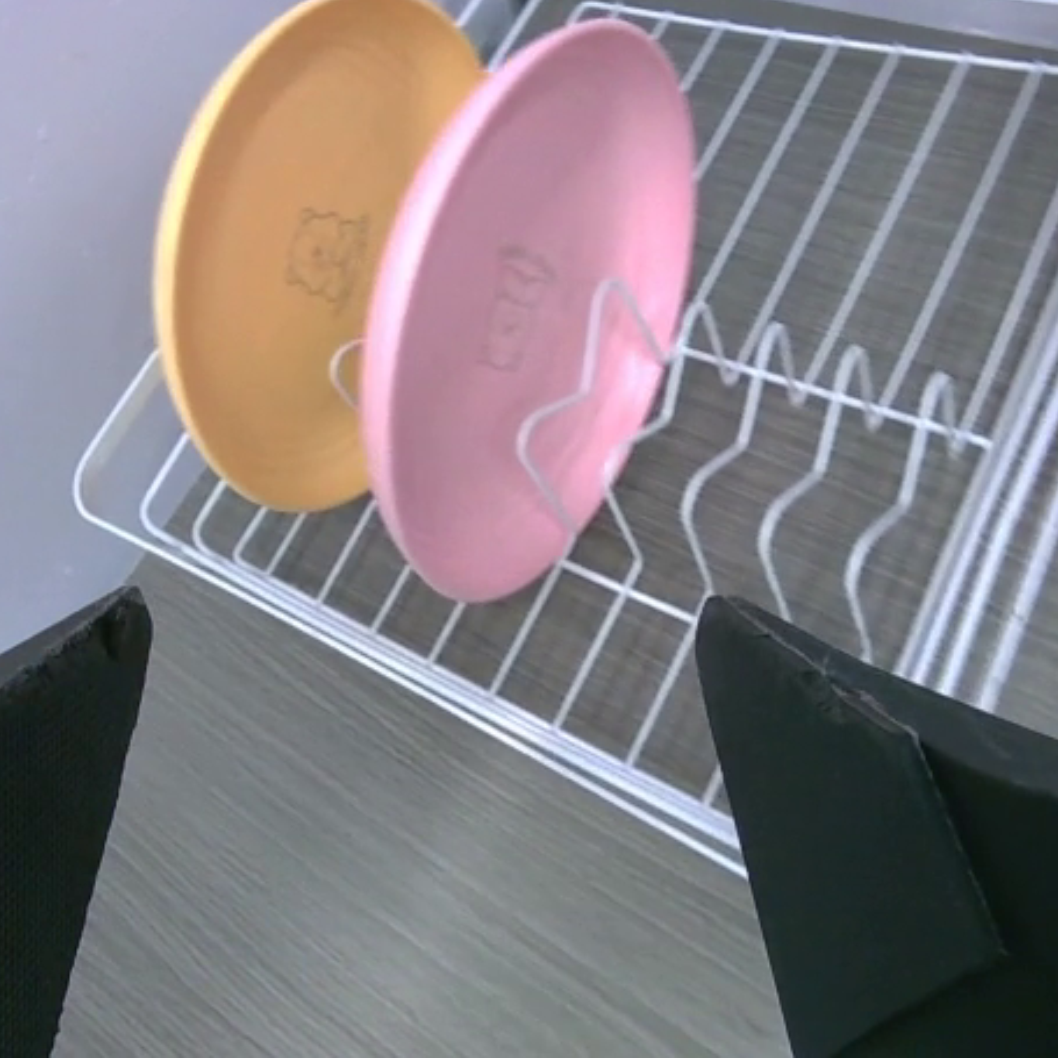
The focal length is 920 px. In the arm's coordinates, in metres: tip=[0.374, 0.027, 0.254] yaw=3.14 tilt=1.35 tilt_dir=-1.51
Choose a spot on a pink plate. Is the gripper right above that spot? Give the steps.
Pink plate: pixel (552, 191)
Where the gripper would land: (598, 812)
Offset right in the picture ≈ 0.015 m, after correcting for the viewing angle (in raw pixels, the point is left of the landing spot)
Offset up in the picture ≈ 0.188 m
Picture right, in the arm's axes = (cos(yaw), sin(yaw)) = (cos(3.14), sin(3.14)) = (-1.000, 0.002)
Picture up, in the arm's axes = (-sin(yaw), cos(yaw)) = (-0.002, -1.000)
Move = offset right * picture right + offset up * picture up = 0.015 * (-1.000, 0.002) + 0.188 * (-0.002, -1.000) = (-0.015, -0.188) m
Goal = tip + move = (0.374, 0.027) + (-0.015, -0.188) = (0.359, -0.161) m
Length of the move = sqrt((-0.015)^2 + (-0.188)^2) = 0.189 m
Lined up (within 0.02 m)? 0.189 >= 0.02, so no
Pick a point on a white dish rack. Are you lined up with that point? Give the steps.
White dish rack: pixel (940, 215)
Where the gripper would land: (598, 812)
Offset right in the picture ≈ 0.176 m
Offset up in the picture ≈ 0.244 m
Picture right, in the arm's axes = (cos(yaw), sin(yaw)) = (cos(3.14), sin(3.14)) = (-1.000, 0.002)
Picture up, in the arm's axes = (-sin(yaw), cos(yaw)) = (-0.002, -1.000)
Move = offset right * picture right + offset up * picture up = 0.176 * (-1.000, 0.002) + 0.244 * (-0.002, -1.000) = (-0.176, -0.244) m
Goal = tip + move = (0.374, 0.027) + (-0.176, -0.244) = (0.198, -0.217) m
Length of the move = sqrt((-0.176)^2 + (-0.244)^2) = 0.301 m
Lined up (within 0.02 m)? 0.301 >= 0.02, so no
